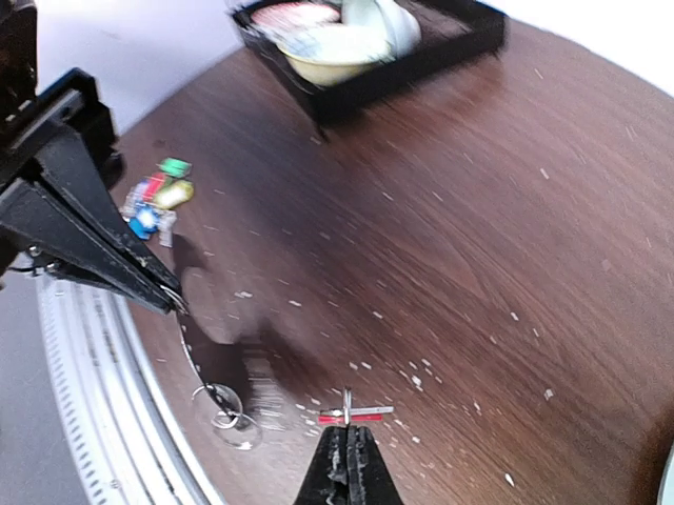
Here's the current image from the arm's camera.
**How far does the camera sit from the spot at pixel 72,133?
(A) 6.3 centimeters (B) 27.5 centimeters (C) 10.3 centimeters (D) 16.8 centimeters**
C

**At what distance from the camera does the spot at pixel 104,422 appear?
(A) 46.9 centimeters (B) 77.7 centimeters (C) 128.8 centimeters (D) 28.3 centimeters**
D

**Measure the spot at pixel 72,133 to the spot at pixel 193,430, straight line.
(A) 26.1 centimeters (B) 13.2 centimeters**
A

**So how far away from us is the spot at pixel 507,77 in this picture?
(A) 4.8 centimeters (B) 38.7 centimeters (C) 19.3 centimeters (D) 9.6 centimeters**
B

**Estimate depth: the spot at pixel 193,430.
(A) 69.9 centimeters (B) 43.1 centimeters (C) 113.4 centimeters (D) 26.6 centimeters**
D

**Is it more than 80 centimeters from the camera to the spot at pixel 529,163?
(A) No (B) Yes**
A

